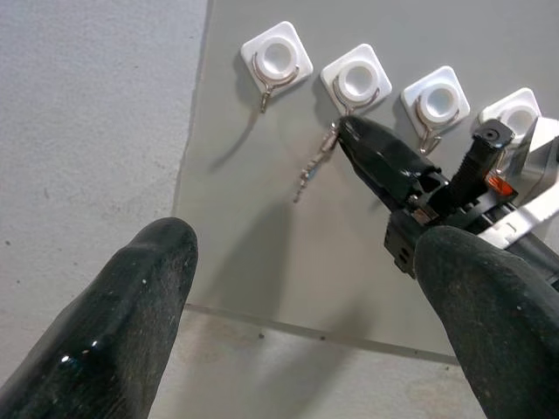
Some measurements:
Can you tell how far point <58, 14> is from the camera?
Point <58, 14> sits about 24.4 cm away.
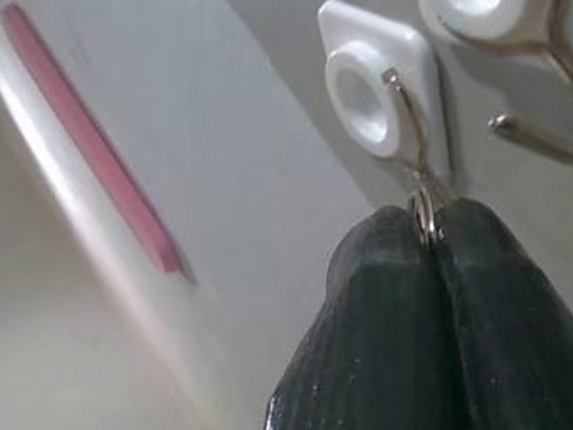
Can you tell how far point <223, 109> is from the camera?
Point <223, 109> sits about 28.7 cm away.
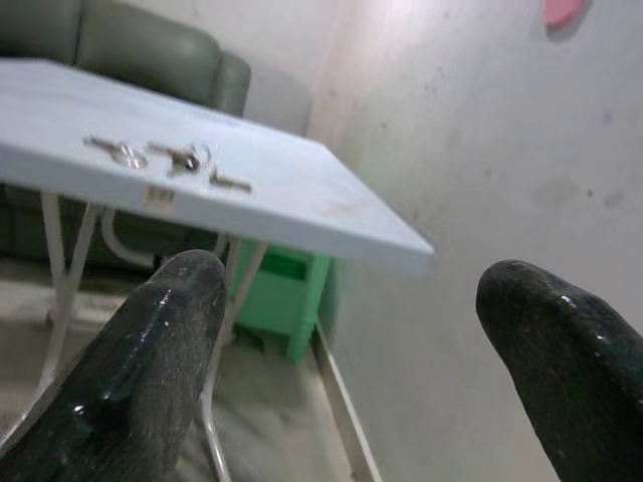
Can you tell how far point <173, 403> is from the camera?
Point <173, 403> sits about 7.0 cm away.
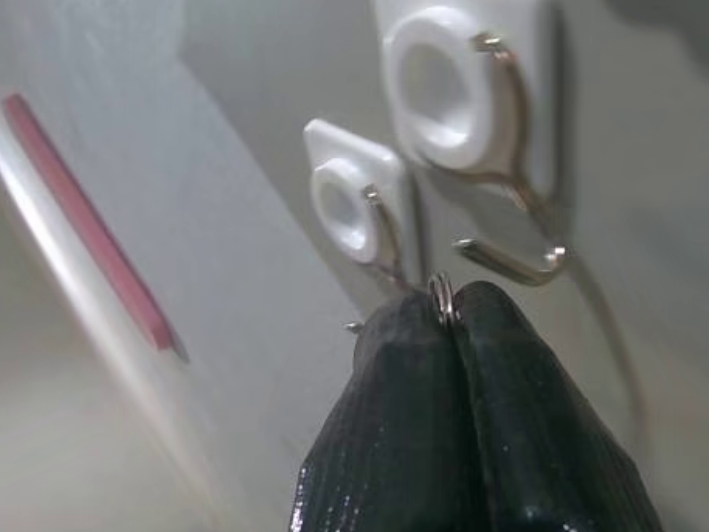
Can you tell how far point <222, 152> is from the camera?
Point <222, 152> sits about 24.4 cm away.
